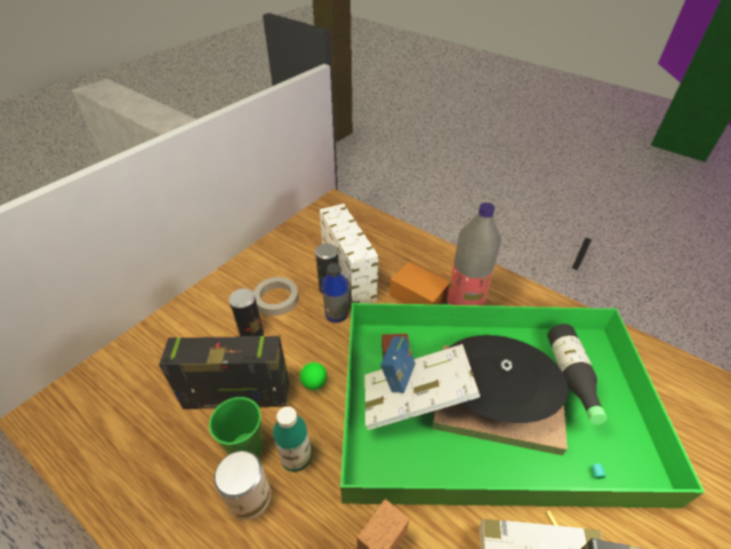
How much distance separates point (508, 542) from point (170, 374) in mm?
640

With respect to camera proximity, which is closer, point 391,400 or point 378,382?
point 391,400

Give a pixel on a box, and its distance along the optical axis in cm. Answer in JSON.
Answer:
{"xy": [418, 286], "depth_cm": 108.9}

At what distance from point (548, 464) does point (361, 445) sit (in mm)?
351

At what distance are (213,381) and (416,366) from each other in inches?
15.44

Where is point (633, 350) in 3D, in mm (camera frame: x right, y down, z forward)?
(562, 161, 948)

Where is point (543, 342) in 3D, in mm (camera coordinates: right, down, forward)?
(408, 158, 1045)

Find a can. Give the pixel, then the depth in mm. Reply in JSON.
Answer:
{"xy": [246, 312], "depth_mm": 964}

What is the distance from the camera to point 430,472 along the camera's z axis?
0.835 meters

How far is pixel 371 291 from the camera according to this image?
3.614 feet

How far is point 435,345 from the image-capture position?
3.405ft

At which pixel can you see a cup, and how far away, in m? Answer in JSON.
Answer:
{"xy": [238, 426], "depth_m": 0.869}

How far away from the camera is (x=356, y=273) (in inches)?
40.94

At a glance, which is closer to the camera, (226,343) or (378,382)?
(226,343)

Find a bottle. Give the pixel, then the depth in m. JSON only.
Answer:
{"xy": [291, 440], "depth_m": 0.762}

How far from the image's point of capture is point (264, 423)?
908 mm

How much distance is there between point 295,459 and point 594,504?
527mm

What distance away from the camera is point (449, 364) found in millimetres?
900

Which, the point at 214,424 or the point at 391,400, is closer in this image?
the point at 214,424

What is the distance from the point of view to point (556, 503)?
0.786 meters

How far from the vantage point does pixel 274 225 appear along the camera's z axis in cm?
133.0
